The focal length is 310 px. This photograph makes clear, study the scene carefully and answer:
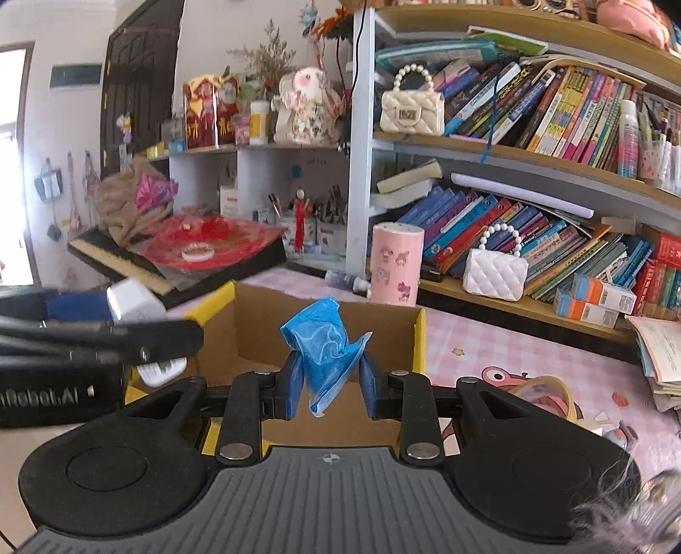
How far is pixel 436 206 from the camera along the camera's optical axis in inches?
25.03

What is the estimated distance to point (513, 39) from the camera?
0.37 m

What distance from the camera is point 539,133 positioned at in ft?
1.53

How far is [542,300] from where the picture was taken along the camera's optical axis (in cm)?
55.1

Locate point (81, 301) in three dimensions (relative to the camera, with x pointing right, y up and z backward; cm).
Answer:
(-14.0, -1.0, -14.0)

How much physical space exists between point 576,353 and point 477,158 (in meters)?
0.44

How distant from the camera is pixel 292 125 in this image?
1.971 feet

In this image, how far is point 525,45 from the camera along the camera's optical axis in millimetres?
376

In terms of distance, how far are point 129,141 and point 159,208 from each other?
1093mm

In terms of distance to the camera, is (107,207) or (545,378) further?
(107,207)

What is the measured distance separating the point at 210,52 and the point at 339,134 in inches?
36.34

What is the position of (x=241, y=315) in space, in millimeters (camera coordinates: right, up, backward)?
(-113, -42, -402)

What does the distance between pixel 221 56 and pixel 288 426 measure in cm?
135.2

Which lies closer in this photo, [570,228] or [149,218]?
[570,228]

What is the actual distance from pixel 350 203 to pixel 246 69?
79.2cm

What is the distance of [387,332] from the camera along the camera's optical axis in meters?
0.35

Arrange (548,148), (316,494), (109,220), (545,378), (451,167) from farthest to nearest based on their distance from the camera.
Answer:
1. (109,220)
2. (451,167)
3. (548,148)
4. (545,378)
5. (316,494)

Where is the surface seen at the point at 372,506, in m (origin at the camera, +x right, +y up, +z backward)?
(0.007, -0.036, -0.042)

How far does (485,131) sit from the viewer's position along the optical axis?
518 mm

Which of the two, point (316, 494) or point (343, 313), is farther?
point (343, 313)

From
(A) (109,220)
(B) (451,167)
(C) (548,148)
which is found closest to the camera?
(C) (548,148)

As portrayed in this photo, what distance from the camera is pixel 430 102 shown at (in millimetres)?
495

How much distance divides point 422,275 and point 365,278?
12.5 cm
